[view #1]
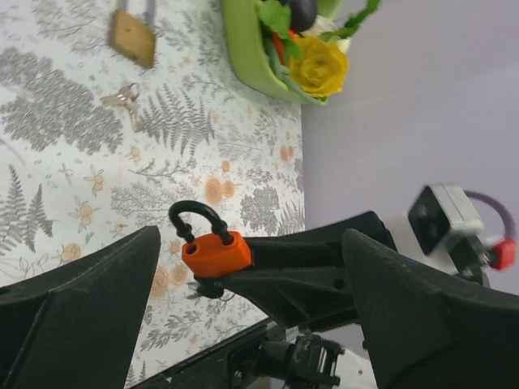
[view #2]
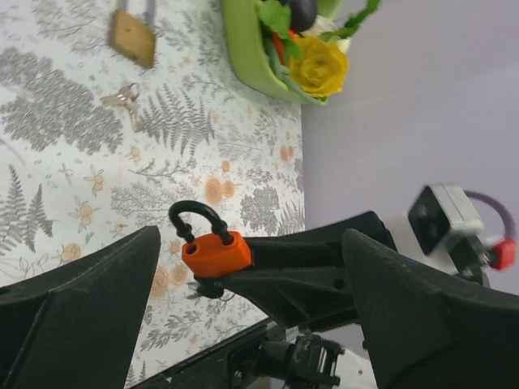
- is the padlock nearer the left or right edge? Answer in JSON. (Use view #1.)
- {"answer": "left"}
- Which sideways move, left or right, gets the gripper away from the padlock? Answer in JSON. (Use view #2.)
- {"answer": "right"}
